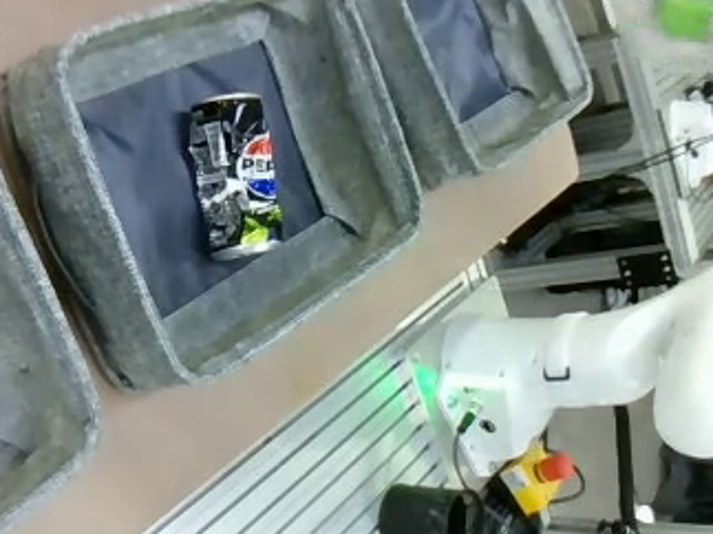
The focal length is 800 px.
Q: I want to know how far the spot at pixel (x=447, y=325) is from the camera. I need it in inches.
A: about 40.0 in
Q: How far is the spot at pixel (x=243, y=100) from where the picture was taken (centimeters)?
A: about 54.9 cm
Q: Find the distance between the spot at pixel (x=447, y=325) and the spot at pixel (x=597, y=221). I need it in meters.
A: about 1.568 m
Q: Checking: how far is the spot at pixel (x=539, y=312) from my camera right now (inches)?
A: about 103.2 in
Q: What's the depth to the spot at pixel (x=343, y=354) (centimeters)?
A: about 67.3 cm
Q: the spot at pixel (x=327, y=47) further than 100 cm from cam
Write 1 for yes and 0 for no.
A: 0
